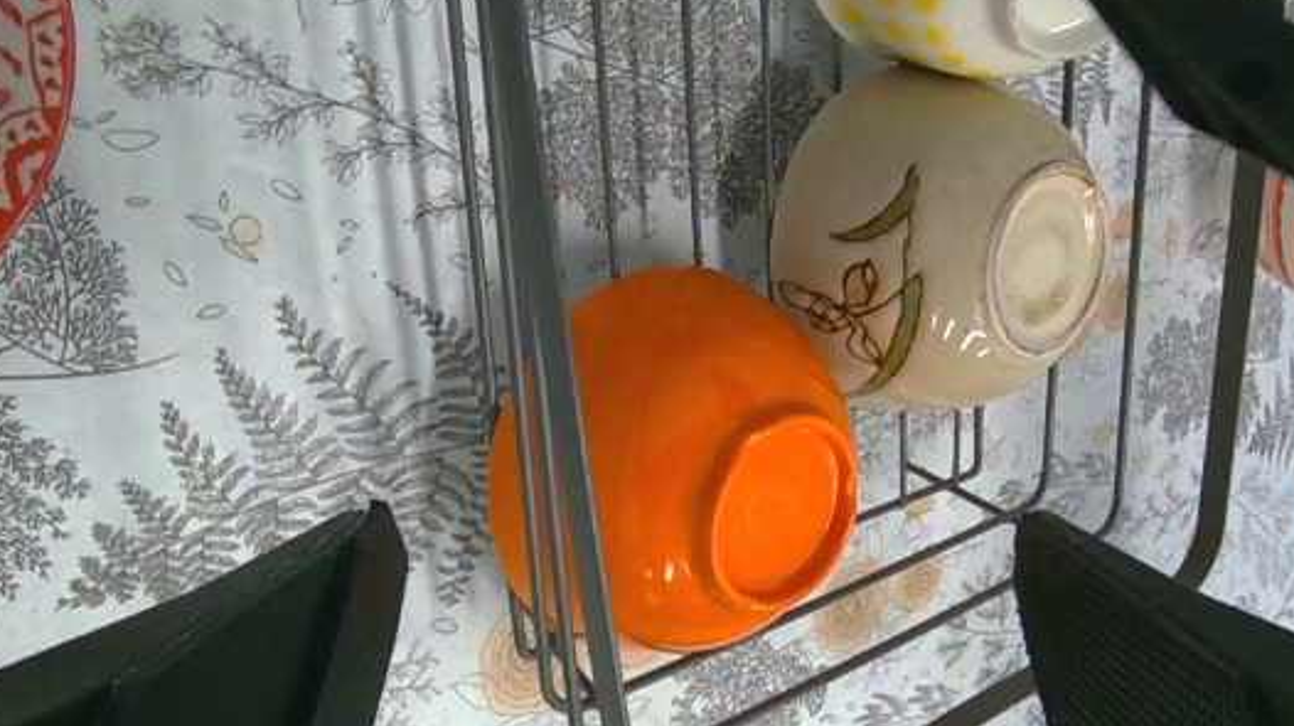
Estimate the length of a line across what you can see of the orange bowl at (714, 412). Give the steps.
Real size ≈ 10.0 cm
Opposite edges: (694, 270), (748, 633)
Size in the image = sqrt((748 - 694)^2 + (633 - 270)^2) = 367 px
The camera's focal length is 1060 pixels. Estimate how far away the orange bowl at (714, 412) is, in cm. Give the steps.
Distance from the camera = focal length * real size / size in the image = 1060 * 10.0 / 367 = 28.9 cm
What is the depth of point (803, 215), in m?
0.322
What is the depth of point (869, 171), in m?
0.311
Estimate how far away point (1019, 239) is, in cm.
31.2
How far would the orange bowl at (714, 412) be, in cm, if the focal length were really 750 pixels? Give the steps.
Distance from the camera = focal length * real size / size in the image = 750 * 10.0 / 367 = 20.4 cm
